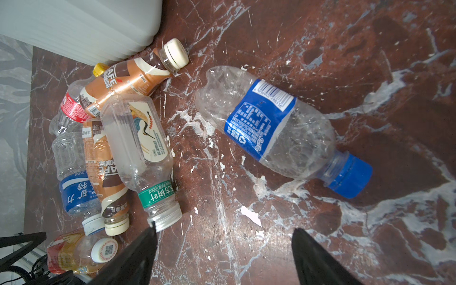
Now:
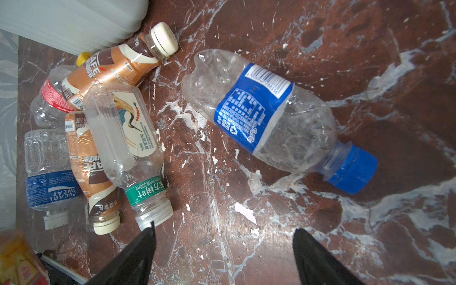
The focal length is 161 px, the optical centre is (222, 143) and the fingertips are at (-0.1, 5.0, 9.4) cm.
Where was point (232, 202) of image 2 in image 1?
[239, 205]
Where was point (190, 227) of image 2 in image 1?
[197, 229]
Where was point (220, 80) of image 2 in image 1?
[227, 92]
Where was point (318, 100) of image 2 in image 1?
[319, 113]
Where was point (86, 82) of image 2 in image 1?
[103, 92]
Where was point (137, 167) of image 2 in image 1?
[150, 172]
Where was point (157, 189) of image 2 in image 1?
[167, 192]
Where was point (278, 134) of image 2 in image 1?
[282, 143]
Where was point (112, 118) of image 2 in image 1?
[127, 125]
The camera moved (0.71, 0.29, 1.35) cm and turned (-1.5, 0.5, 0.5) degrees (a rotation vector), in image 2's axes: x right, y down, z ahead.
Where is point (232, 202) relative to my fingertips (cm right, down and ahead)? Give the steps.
Same point in image 1: (239, 205)
Lens distortion: small
With the camera's turn undone = (239, 205) rotated by (1.5, -0.5, -0.5) degrees = (238, 200)
Shift in x = 238 - 232 = 6 px, too small to triangulate
Depth by eye ≈ 17.4 cm
Right of the camera ≈ 1.2 cm
Down from the camera ≈ 5.9 cm
From the fingertips = (right, down, depth) - fingertips = (1.2, 5.9, 17.4) - (-0.1, 5.0, 9.4) = (1.3, 0.9, 8.0) cm
Would the fingertips close on that exact spot? no
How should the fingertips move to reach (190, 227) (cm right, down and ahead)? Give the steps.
Same point in image 1: (197, 229)
Lens distortion: small
With the camera's turn undone = (197, 229) rotated by (1.5, -0.5, -0.5) degrees = (197, 224)
Shift in x = 197 - 190 = 7 px, too small to triangulate
Depth by eye ≈ 19.8 cm
Right of the camera ≈ -3.9 cm
Down from the camera ≈ 9.6 cm
From the fingertips = (right, down, depth) - fingertips = (-3.9, 9.6, 19.8) - (-0.1, 5.0, 9.4) = (-3.8, 4.6, 10.4) cm
Would the fingertips close on that exact spot? no
